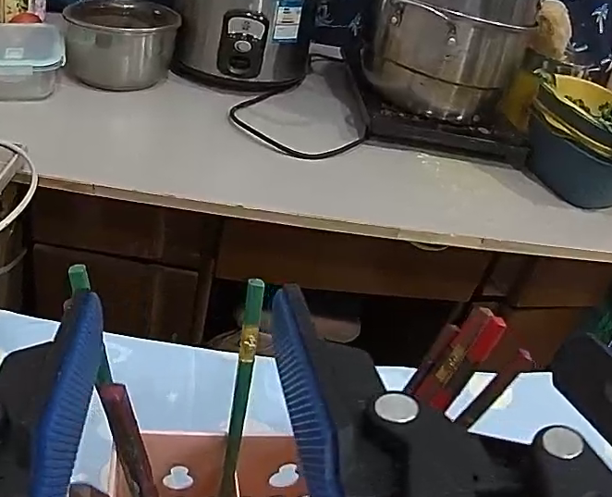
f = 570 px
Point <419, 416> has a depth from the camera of 0.088 m.
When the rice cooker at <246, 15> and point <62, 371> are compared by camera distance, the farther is the rice cooker at <246, 15>.
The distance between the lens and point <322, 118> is 0.880 m.
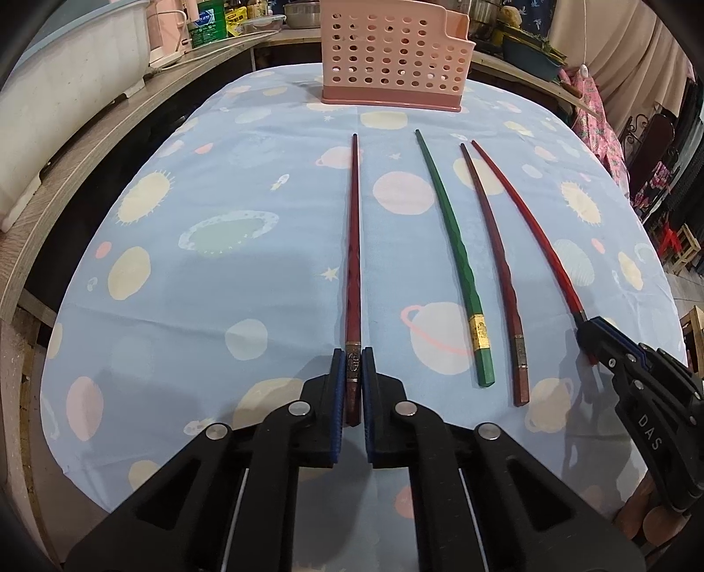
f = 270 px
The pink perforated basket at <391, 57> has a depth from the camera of 0.224 m.
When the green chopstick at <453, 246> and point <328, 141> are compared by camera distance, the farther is point <328, 141>.
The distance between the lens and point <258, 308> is 0.143 m.
